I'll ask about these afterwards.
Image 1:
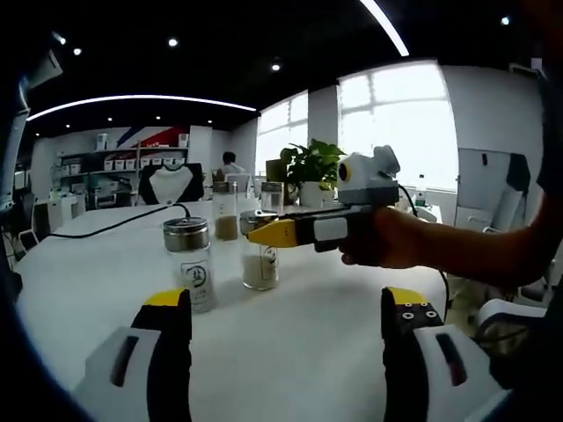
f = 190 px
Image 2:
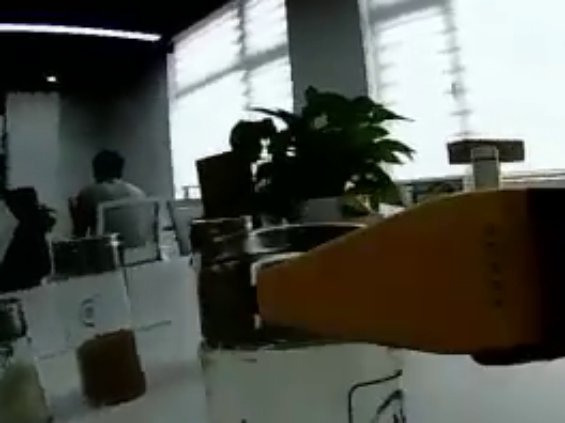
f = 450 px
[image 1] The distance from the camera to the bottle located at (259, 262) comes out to 20 cm.
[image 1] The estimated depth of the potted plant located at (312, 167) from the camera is 92 cm.
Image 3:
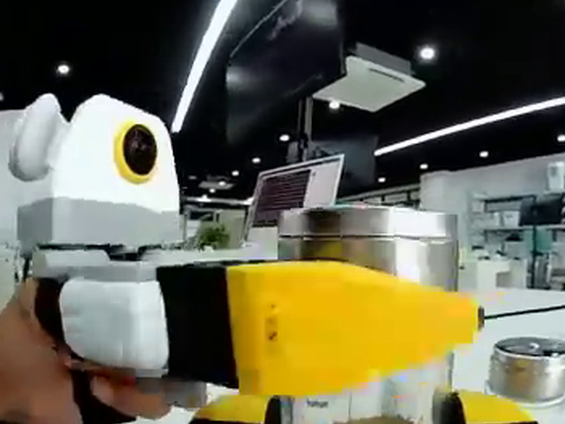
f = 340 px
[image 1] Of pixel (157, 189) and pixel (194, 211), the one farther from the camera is pixel (157, 189).
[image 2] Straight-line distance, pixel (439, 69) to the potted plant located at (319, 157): 182 cm.
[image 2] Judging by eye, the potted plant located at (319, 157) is 90 cm from the camera.
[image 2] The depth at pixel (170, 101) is 431 cm.
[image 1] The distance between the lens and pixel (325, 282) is 22 cm.
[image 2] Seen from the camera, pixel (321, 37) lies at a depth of 289 cm.
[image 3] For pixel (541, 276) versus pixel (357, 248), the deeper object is pixel (541, 276).
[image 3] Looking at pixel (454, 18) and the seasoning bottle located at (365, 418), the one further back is pixel (454, 18).
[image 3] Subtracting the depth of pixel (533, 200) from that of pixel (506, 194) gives 142 cm.
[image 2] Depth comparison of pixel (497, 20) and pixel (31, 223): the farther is pixel (497, 20).
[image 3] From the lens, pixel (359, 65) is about 283 cm away.
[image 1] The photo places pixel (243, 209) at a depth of 77 cm.
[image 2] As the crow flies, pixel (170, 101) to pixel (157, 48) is 68 cm.
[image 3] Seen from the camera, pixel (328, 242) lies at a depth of 8 cm.
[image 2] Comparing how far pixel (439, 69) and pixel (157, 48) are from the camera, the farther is pixel (157, 48).
